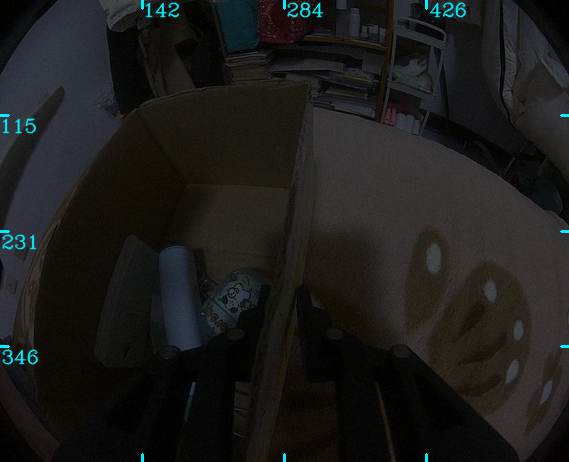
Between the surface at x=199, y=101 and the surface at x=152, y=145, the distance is 6.6 cm.
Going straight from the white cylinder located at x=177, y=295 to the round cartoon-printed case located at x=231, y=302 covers 3.9 cm.
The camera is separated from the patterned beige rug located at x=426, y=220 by 18.4 cm.
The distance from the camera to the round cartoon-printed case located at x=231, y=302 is 13.8 cm.
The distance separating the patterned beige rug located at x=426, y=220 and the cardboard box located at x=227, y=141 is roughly 19.7 cm.
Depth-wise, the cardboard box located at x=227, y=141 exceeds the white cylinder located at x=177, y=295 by 2.4 cm.
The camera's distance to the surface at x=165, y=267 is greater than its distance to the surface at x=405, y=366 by 8.7 cm.
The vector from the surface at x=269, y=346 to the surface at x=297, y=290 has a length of 4.5 cm.
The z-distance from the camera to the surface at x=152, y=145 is 15.7 cm.
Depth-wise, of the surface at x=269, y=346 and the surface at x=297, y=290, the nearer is the surface at x=269, y=346.
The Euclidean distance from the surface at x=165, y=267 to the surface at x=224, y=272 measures 4.9 cm.
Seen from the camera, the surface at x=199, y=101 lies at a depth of 12.5 cm.
